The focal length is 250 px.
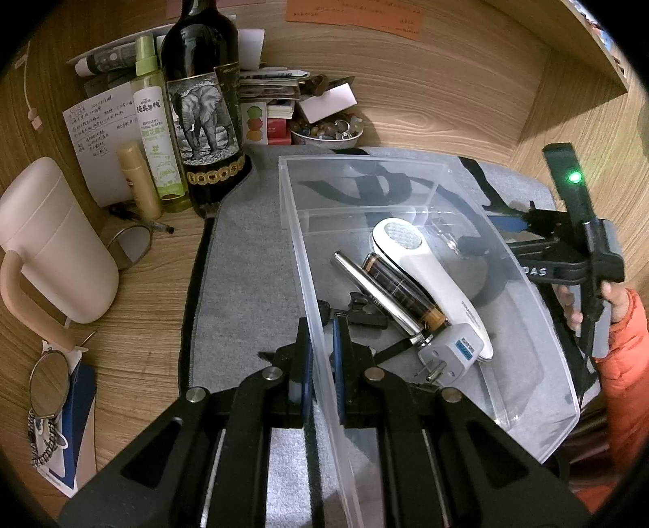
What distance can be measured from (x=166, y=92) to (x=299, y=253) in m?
0.202

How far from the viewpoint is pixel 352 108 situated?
0.351 metres

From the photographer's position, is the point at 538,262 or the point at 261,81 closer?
the point at 538,262

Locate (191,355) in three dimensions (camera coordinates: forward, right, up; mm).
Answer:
(159, -100, -70)

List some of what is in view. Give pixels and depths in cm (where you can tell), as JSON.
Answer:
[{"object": "clear bin", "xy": [406, 179]}, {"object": "dark bottle", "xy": [203, 110], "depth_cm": 15.7}, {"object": "silver pen", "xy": [365, 280], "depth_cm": 19.0}, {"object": "grey mat", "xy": [252, 260], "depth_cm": 21.2}, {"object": "brown-and-gold cylinder", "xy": [398, 288], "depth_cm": 18.3}, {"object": "white plug", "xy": [454, 353], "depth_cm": 13.4}]

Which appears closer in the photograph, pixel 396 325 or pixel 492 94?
pixel 396 325

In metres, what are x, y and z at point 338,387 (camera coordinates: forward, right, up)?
(0.079, 0.005, -0.043)

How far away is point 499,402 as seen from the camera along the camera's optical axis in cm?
14.6

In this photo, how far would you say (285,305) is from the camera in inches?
7.48

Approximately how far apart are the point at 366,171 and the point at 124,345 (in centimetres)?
26.6

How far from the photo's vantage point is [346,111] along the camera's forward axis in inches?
13.88

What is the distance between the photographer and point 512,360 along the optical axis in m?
0.164

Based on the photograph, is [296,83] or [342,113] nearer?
[296,83]

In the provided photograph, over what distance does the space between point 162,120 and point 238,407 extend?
248mm

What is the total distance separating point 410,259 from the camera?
18.4cm

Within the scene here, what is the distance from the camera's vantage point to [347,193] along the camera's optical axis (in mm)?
220

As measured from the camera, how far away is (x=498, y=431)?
0.045 m

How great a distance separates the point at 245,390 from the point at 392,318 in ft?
0.440
